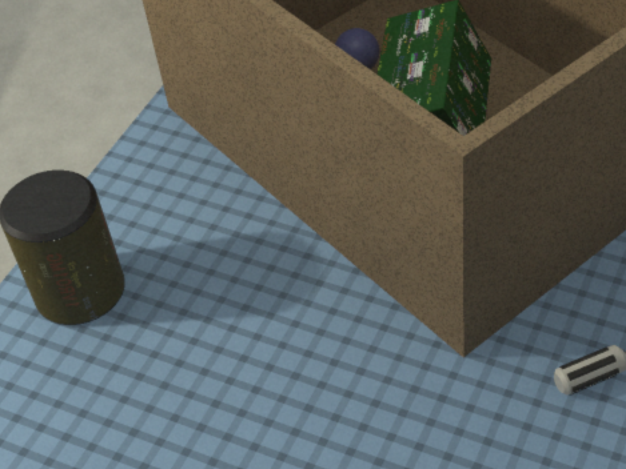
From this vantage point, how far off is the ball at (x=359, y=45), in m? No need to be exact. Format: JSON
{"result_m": 1.12}

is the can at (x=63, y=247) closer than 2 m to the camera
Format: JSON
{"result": true}

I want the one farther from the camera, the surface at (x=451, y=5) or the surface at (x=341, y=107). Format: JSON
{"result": "surface at (x=451, y=5)"}

